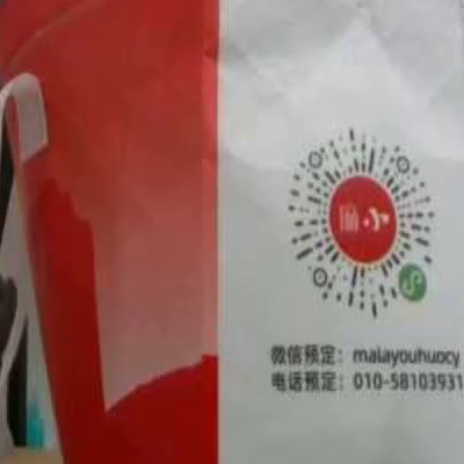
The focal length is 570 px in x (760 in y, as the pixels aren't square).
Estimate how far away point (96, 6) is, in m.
0.214
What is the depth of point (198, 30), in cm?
19.0
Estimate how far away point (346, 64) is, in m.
0.191
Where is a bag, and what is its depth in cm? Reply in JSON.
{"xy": [246, 67], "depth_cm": 18.8}
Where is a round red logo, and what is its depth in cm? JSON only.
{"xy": [362, 207], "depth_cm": 18.2}
